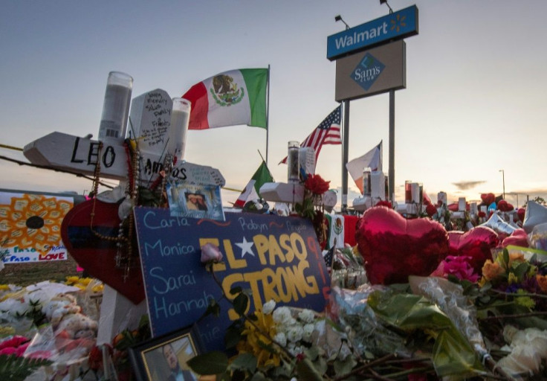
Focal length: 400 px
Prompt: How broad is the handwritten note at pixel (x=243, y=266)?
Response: 0.55 metres

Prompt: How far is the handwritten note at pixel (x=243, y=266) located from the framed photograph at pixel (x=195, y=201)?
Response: 0.25 metres

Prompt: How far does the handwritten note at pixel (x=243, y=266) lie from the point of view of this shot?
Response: 1.24 metres

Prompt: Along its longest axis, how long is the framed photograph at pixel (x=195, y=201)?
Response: 0.18 metres

